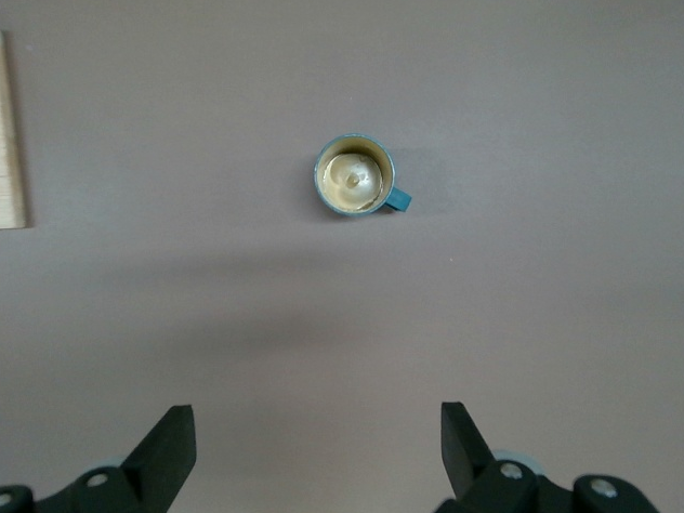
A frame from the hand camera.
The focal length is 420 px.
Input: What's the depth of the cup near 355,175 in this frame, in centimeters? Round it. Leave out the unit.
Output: 52
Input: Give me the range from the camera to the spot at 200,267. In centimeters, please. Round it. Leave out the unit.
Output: 54
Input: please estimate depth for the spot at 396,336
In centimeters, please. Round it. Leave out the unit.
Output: 54
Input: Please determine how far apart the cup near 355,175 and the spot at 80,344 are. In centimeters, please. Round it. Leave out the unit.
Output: 43
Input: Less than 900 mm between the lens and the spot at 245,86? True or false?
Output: True
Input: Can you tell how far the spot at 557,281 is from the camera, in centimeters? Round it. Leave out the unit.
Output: 53
